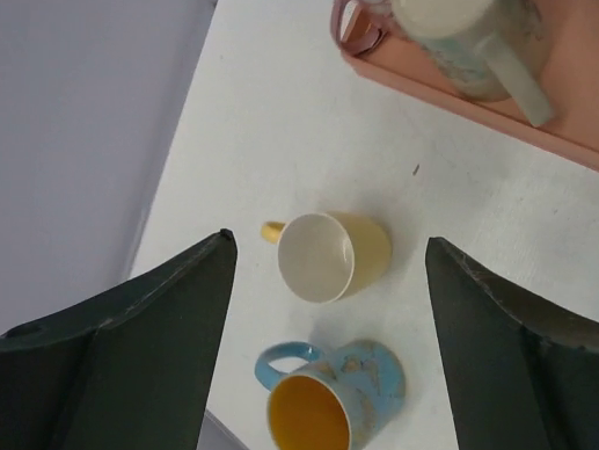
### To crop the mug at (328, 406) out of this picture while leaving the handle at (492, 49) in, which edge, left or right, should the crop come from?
left

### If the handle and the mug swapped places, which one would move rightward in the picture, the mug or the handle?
the mug

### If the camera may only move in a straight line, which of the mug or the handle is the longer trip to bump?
the mug

